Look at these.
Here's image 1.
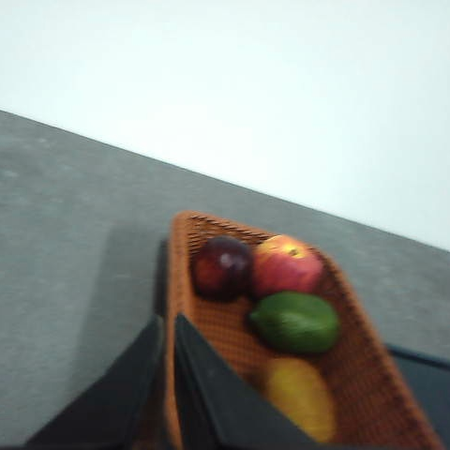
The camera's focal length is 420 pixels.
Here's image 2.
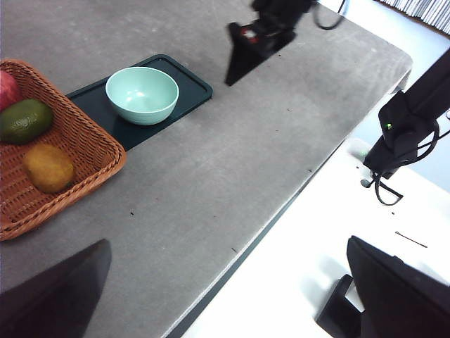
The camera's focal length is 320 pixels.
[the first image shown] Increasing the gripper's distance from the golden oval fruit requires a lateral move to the left.
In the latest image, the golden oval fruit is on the left.
